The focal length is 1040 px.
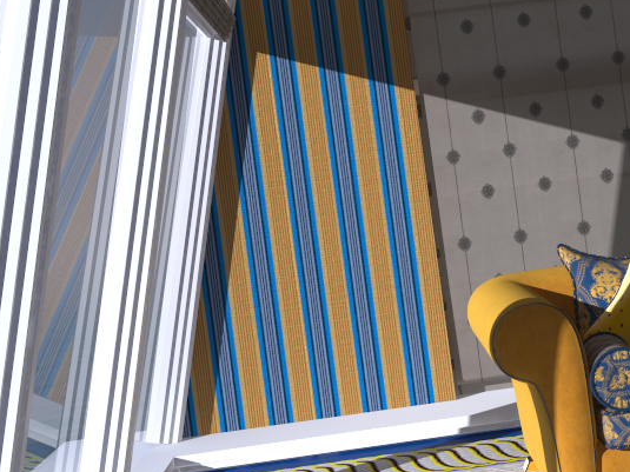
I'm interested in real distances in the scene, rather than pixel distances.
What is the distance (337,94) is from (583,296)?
2.05m

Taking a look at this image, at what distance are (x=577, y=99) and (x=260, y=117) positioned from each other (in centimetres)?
172

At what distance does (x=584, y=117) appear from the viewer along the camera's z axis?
18.3 feet

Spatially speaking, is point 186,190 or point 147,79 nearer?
point 147,79

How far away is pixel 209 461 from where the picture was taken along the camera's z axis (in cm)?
530

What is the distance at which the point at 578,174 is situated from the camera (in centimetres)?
560

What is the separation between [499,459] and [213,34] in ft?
8.52

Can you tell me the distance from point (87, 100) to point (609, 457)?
21985 millimetres

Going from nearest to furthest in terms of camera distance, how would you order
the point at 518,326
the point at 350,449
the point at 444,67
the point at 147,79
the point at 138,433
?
the point at 518,326
the point at 147,79
the point at 350,449
the point at 444,67
the point at 138,433

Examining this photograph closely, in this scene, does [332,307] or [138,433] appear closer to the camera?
[332,307]

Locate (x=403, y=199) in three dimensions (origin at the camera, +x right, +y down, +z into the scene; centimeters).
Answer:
(48, -20, 561)

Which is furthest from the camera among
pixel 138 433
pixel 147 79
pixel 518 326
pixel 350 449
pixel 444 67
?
pixel 138 433

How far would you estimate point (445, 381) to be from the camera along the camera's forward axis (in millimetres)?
5644

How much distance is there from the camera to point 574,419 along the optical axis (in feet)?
11.6

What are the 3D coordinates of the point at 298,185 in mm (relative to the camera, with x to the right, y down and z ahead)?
(-86, -273, 5626)

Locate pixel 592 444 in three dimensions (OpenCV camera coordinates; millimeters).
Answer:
(950, 712, 3540)

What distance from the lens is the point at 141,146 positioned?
13.5 ft

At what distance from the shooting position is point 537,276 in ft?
14.3

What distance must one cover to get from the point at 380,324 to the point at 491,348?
6.90 feet

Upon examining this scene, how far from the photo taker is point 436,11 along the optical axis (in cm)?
559

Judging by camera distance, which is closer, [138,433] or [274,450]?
[274,450]

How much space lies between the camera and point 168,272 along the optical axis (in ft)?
39.9

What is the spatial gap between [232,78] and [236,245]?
0.90 m
